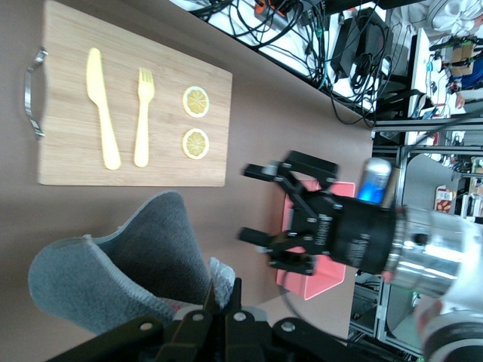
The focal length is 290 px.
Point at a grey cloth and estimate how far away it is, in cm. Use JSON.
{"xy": [98, 283], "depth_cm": 15.1}
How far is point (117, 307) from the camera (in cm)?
14.4
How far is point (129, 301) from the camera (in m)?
0.143
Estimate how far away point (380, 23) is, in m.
1.042
